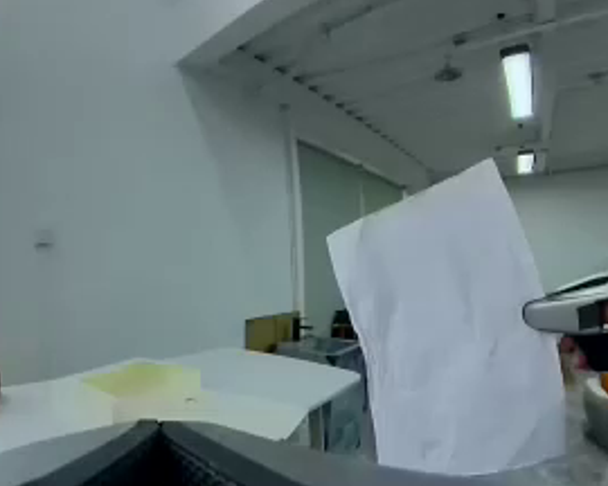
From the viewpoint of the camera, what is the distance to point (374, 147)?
4300 mm

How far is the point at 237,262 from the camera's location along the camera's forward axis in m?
2.232

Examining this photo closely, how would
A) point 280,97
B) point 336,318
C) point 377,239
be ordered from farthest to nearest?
point 336,318 > point 280,97 > point 377,239

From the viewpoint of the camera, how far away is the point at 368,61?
8.961 feet

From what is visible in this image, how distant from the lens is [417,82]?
310.1 centimetres

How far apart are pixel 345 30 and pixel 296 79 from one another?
0.697 m

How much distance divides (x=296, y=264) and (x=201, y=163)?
1.156 metres

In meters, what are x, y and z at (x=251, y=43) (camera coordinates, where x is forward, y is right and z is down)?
(2.289, -0.282, -1.426)

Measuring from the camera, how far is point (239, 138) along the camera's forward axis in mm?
2351

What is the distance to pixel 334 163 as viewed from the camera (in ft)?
12.696

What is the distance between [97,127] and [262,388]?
56.70 inches

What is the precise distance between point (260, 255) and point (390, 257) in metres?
2.087

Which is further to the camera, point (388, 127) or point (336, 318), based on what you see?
point (388, 127)

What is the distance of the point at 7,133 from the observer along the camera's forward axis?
1.043m

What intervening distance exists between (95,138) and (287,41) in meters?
1.590

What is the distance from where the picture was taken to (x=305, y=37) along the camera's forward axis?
2.318 m

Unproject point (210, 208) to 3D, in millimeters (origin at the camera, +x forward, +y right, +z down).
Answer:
(2056, -559, -221)

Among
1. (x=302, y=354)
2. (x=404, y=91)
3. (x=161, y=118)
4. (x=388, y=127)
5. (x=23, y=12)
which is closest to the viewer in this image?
(x=23, y=12)

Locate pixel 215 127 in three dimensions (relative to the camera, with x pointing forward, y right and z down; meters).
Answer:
(2.151, -0.541, -0.773)

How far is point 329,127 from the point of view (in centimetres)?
345.9

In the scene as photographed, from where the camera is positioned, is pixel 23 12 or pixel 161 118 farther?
pixel 161 118

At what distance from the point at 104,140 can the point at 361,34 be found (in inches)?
75.74

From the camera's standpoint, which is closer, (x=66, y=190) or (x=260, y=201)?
(x=66, y=190)
